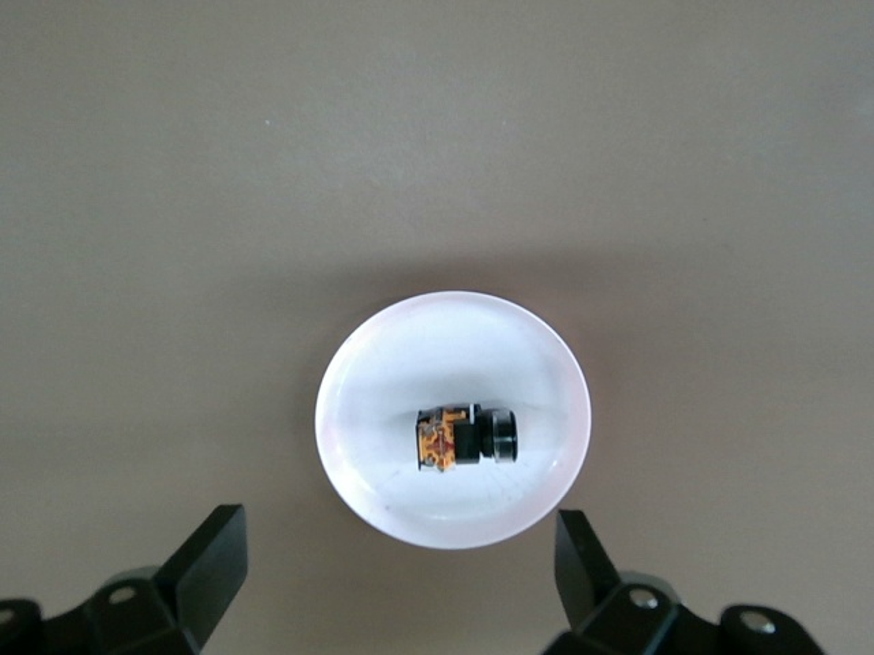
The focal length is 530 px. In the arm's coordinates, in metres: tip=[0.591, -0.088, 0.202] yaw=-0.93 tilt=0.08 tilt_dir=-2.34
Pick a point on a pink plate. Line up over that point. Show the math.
Pink plate: pixel (398, 384)
Spot straight below the gripper: (417, 361)
Gap right in the image: about -0.014 m
Gap up in the image: about -0.016 m
Image right, in the arm's axes = (cos(yaw), sin(yaw)) = (cos(-0.93), sin(-0.93)) = (0.598, -0.802)
Image up, in the arm's axes = (-sin(yaw), cos(yaw)) = (0.802, 0.598)
Move = gap right * image right + gap up * image up = -0.014 * (0.598, -0.802) + (-0.016) * (0.802, 0.598) = (-0.021, 0.002) m
New position = tip + move = (0.591, -0.088) + (-0.021, 0.002) = (0.570, -0.086) m
Length of the move = sqrt((-0.021)^2 + 0.002^2) = 0.021 m
Lined up already (within 0.02 m)? 0.021 >= 0.02, so no
